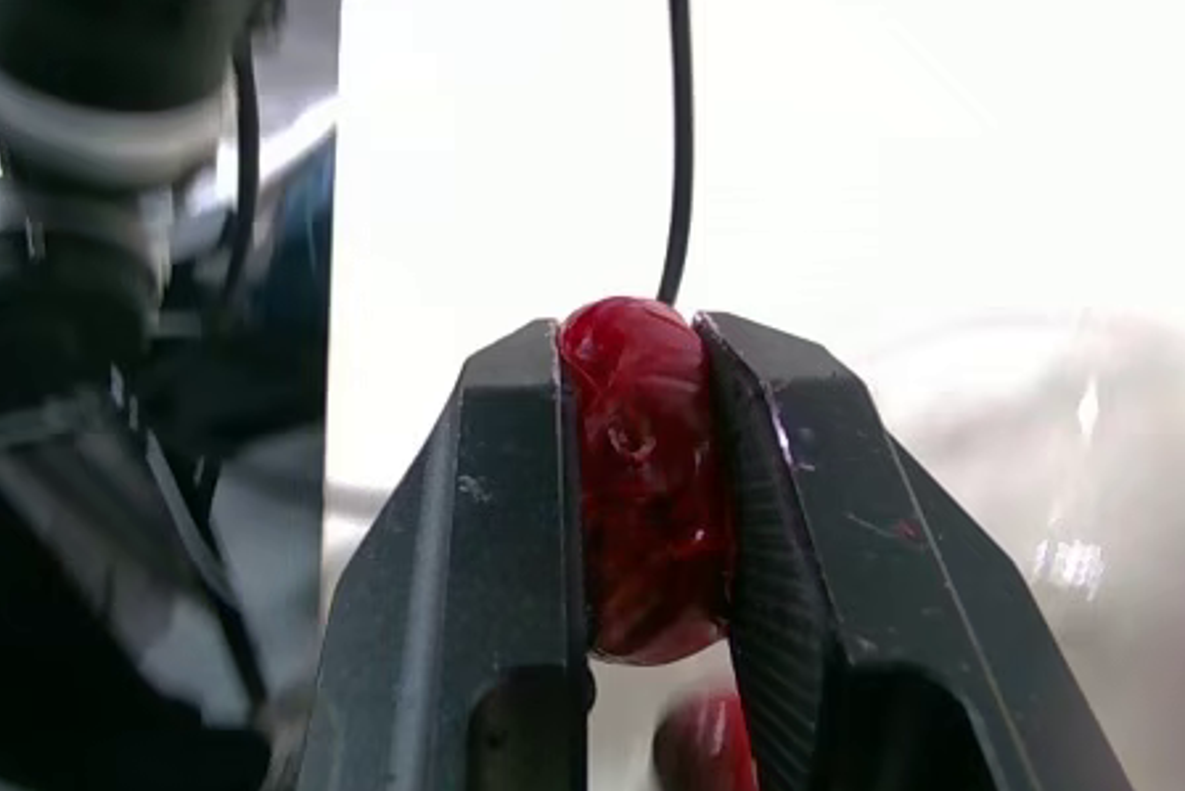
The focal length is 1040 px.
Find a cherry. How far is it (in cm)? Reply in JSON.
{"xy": [654, 490], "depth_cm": 7.8}
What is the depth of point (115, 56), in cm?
21.4
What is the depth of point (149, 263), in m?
0.255
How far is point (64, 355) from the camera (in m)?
0.253
